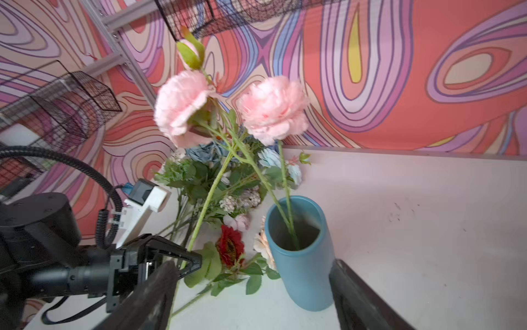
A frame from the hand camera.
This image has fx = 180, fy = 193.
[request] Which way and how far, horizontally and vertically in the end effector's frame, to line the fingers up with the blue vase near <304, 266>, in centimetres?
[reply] Right by 6.2 cm, down by 10.6 cm
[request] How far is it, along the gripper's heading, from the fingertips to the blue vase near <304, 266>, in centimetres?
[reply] Approximately 7.8 cm
